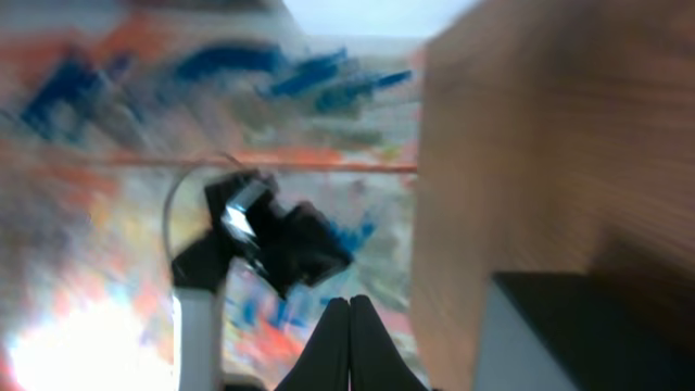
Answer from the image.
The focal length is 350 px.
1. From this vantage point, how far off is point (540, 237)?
I'd say 36.8 centimetres.
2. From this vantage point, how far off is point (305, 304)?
I'd say 135.3 centimetres.
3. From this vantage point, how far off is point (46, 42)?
I'd say 121.6 centimetres.
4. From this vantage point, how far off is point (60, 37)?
I'd say 120.6 centimetres.
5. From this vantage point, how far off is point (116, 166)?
I'd say 131.4 centimetres.
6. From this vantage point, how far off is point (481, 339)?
I'd say 31.6 centimetres.
